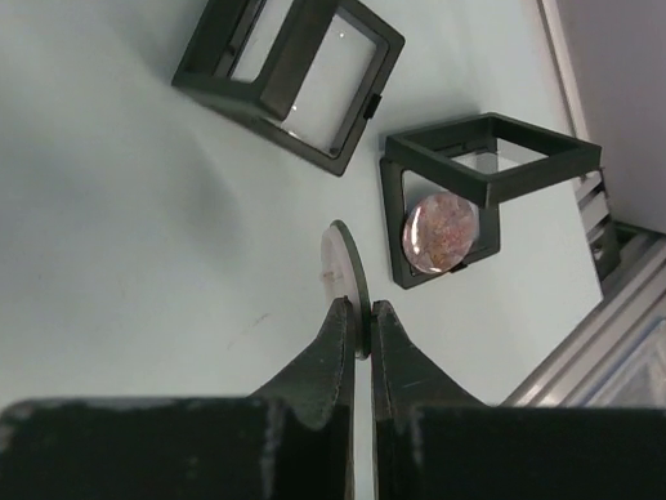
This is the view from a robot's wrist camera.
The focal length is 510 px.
**Question:** How far is the brooch seen at (342, 267) located from the pink mottled disc seen at (439, 231)?
**Answer:** I get 10.9 cm.

**Question:** Tell me the distance from the viewpoint to the brooch seen at (342, 267).
**Answer:** The camera is 15.6 cm from the brooch seen at (342, 267).

**Question:** camera to the pink mottled disc seen at (439, 231) distance pls
**Answer:** 25.2 cm from the camera.

**Question:** Depth reading at point (405, 47)?
**Answer:** Roughly 23.1 cm from the viewpoint.

**Question:** Estimate depth: point (80, 290).
**Answer:** It's about 19.6 cm away.

**Question:** Tell me the distance between the camera and point (554, 351).
**Answer:** The camera is 35.3 cm from point (554, 351).

**Question:** Please determine how far apart point (44, 236) and point (150, 278) are.
**Answer:** Close to 4.0 cm.

